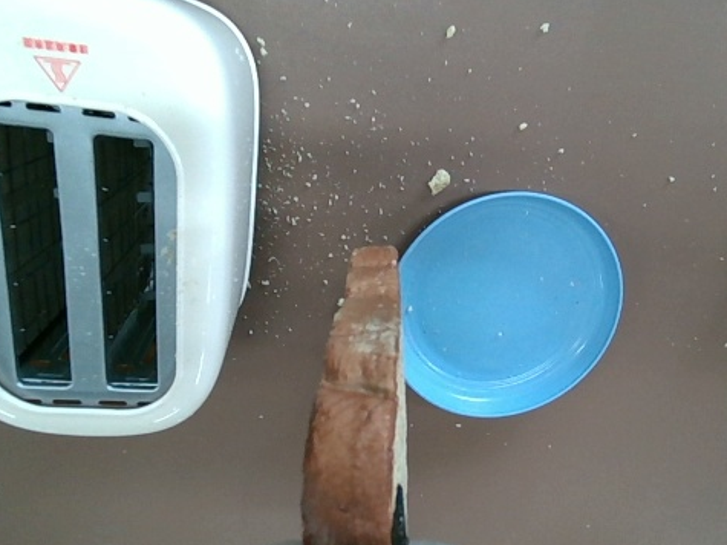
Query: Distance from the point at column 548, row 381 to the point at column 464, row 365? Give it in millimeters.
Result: Best guess: 77 mm.
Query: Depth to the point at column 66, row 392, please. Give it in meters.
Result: 0.311 m.
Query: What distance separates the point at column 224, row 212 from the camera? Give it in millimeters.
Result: The camera is 291 mm from the point at column 224, row 212.
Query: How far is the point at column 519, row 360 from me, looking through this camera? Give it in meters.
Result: About 0.508 m.
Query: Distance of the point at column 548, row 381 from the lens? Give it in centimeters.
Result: Roughly 50.8 cm from the viewpoint.
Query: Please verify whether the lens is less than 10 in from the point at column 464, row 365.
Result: no
